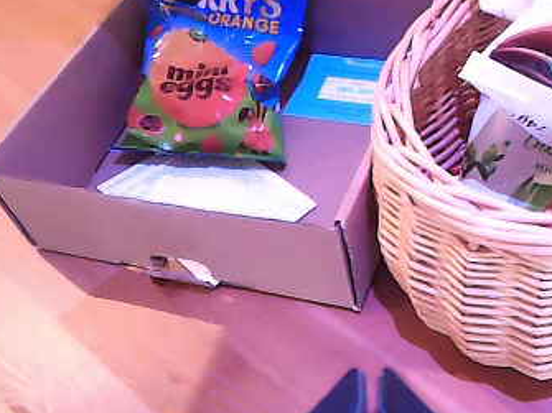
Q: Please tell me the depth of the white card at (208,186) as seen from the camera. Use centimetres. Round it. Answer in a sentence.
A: The distance between the lens and the white card at (208,186) is 45 cm.
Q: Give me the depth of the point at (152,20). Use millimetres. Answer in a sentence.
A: The estimated depth of the point at (152,20) from the camera is 475 mm.
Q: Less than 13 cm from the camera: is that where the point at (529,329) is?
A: No
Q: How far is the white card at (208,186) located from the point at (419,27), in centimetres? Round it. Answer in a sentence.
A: The segment joining the white card at (208,186) and the point at (419,27) has a length of 17 cm.
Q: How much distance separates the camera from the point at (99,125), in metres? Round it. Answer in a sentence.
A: From the viewpoint of this photo, the point at (99,125) is 0.47 m away.
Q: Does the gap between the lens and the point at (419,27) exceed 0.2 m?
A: Yes
